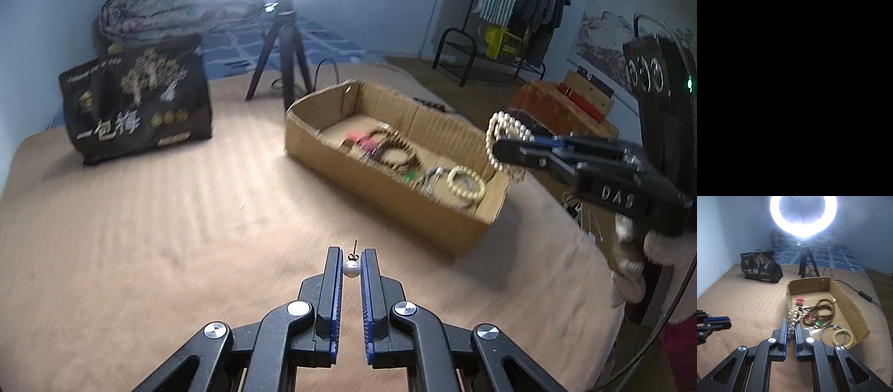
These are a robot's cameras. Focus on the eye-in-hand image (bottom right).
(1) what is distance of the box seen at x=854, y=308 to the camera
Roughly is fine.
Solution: Depth: 9 in.
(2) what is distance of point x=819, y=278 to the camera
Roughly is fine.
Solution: Depth: 14 in.
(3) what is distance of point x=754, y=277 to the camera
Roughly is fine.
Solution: Depth: 19 in.
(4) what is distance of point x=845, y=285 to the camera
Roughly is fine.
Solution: Depth: 16 in.
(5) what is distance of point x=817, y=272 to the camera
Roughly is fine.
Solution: Depth: 17 in.
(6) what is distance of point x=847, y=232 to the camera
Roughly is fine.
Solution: Depth: 45 in.
